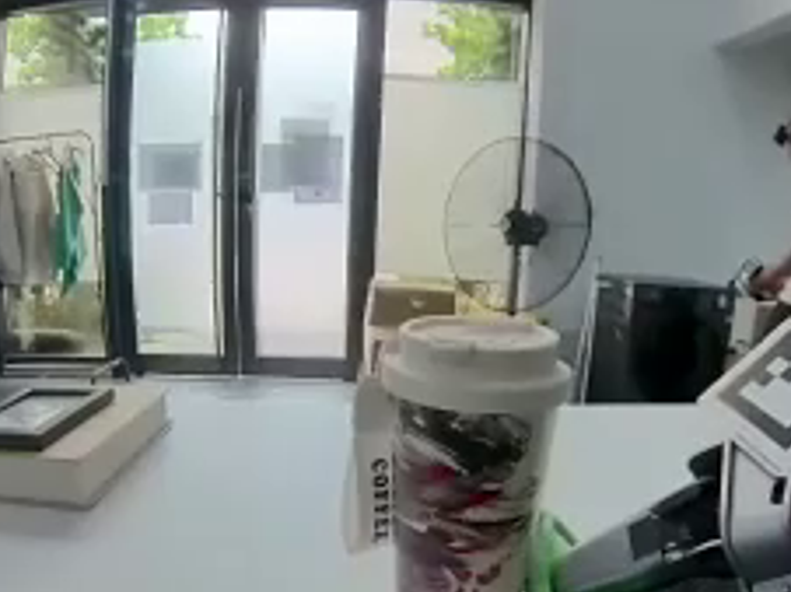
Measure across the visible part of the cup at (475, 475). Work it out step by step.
Physical size ≈ 6.9 cm
Endpoints: (392, 480), (542, 471)
Apparent size = √((542 − 392)² + (480 − 471)²) = 150 px
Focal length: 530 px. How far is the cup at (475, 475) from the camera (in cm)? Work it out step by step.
Distance = focal length × physical size / apparent size = 530 × 6.9 / 150 = 24.4 cm
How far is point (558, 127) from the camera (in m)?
2.933
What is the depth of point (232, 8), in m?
2.806
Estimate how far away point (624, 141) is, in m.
2.979
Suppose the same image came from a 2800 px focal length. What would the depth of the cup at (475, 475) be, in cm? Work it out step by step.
Distance = focal length × physical size / apparent size = 2800 × 6.9 / 150 = 128.8 cm
